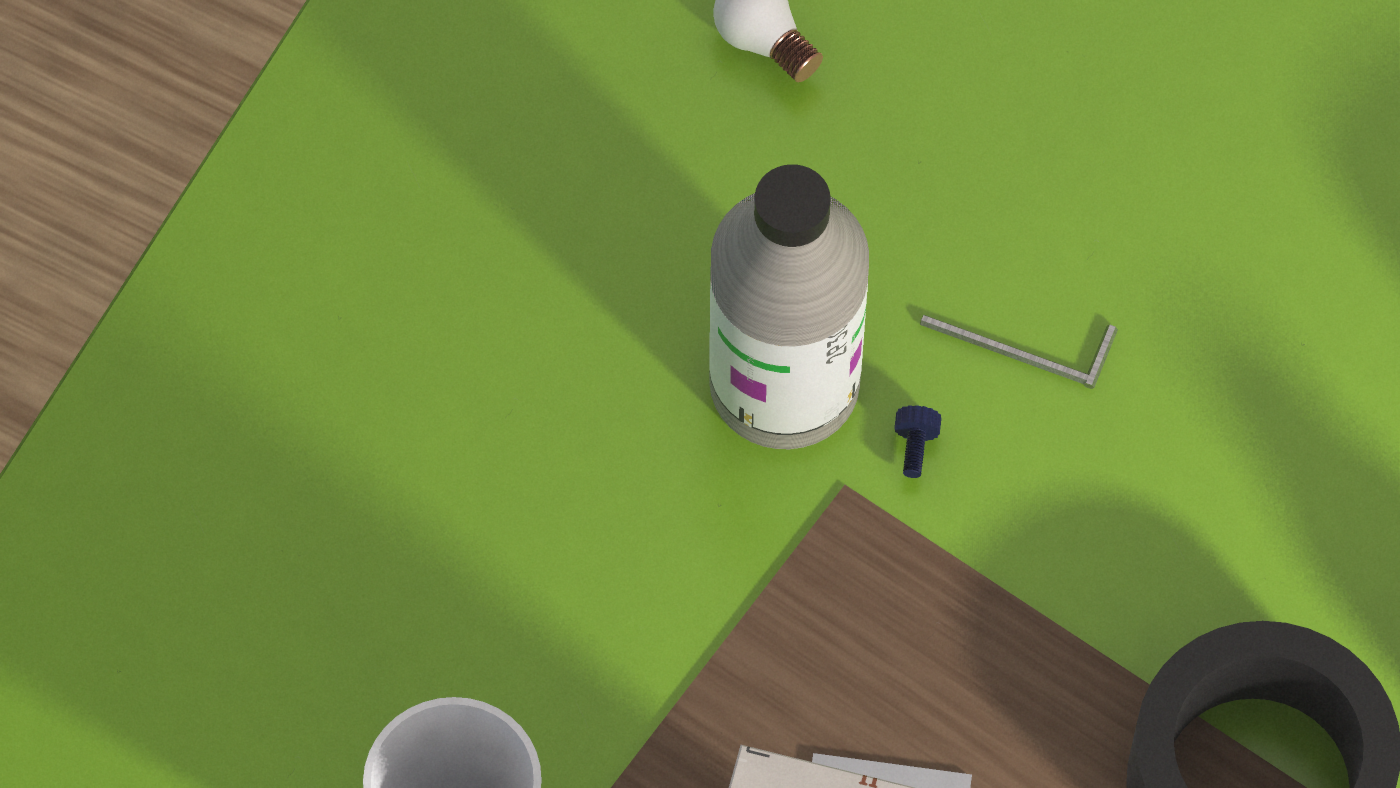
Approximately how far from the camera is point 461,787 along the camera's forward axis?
2.086 m

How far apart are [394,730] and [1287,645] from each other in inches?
14.39

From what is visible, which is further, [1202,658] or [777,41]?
[777,41]

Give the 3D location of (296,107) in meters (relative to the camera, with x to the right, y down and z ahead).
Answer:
(-0.175, -0.124, 2.252)

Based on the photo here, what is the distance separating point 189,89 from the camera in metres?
3.309

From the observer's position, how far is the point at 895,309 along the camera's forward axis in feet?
7.260

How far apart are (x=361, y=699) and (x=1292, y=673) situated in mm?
382

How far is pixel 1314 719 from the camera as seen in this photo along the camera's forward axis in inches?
83.98

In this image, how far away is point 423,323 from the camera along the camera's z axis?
2.209 m

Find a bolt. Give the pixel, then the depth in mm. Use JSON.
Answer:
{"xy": [916, 434], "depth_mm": 2174}

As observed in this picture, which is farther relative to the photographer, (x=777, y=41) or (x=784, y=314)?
(x=777, y=41)

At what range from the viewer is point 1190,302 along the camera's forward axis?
2.215 metres

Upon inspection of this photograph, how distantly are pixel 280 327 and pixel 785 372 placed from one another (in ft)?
0.767

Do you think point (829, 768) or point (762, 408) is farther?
point (762, 408)

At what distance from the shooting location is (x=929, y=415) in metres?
2.173

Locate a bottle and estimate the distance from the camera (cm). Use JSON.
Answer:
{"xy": [787, 311], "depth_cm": 207.2}

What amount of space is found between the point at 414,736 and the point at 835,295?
0.243 metres

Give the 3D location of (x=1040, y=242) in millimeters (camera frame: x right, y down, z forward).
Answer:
(146, -65, 2226)

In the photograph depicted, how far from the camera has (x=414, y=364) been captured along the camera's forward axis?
2202 millimetres
